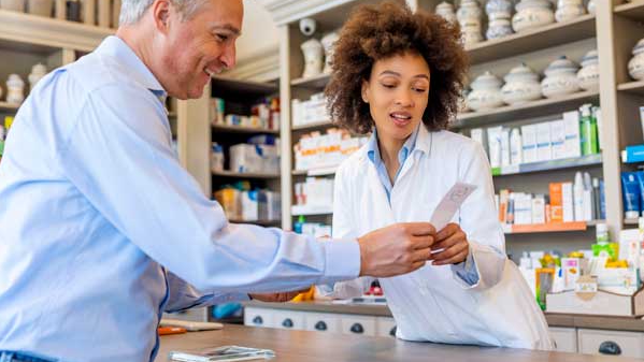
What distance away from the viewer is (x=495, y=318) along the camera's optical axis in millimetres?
2076

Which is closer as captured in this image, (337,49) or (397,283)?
(397,283)

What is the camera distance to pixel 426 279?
2.17m

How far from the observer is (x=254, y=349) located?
186 centimetres

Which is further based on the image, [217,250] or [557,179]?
[557,179]

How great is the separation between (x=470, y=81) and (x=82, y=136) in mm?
3549

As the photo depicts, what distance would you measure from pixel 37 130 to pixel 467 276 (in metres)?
1.11

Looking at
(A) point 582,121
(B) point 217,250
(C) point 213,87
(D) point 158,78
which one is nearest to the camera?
(B) point 217,250

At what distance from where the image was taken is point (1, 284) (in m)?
1.31

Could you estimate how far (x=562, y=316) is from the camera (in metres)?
3.32

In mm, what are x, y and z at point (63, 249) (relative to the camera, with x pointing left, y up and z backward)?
(412, -110, -1314)

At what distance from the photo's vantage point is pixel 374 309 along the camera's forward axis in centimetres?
408

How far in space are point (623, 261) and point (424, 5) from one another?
2.01 m

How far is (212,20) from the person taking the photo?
1579 mm

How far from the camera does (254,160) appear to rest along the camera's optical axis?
615cm

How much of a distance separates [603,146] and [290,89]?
2.44 metres

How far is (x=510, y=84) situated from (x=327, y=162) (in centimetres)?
142

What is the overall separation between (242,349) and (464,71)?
4.13 feet

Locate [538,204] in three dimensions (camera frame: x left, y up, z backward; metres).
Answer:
(-1.11, -0.12, -4.09)

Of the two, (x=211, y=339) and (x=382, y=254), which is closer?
(x=382, y=254)

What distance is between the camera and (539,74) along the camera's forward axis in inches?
170

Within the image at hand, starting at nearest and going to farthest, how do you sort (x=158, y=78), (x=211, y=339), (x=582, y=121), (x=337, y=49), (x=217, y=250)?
1. (x=217, y=250)
2. (x=158, y=78)
3. (x=211, y=339)
4. (x=337, y=49)
5. (x=582, y=121)

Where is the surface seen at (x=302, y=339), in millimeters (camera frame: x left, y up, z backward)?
(50, -413, -2110)
